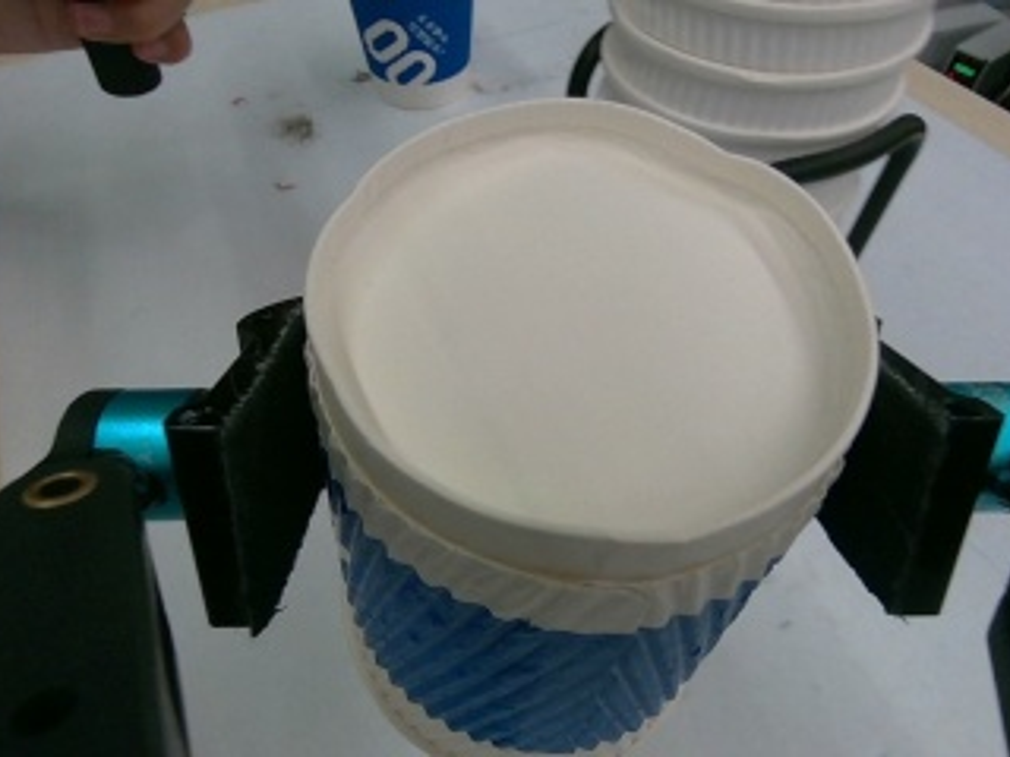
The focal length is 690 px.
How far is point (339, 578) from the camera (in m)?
0.231
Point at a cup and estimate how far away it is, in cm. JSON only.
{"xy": [418, 70], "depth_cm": 38.6}
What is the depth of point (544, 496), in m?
0.069
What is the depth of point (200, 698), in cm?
20.9
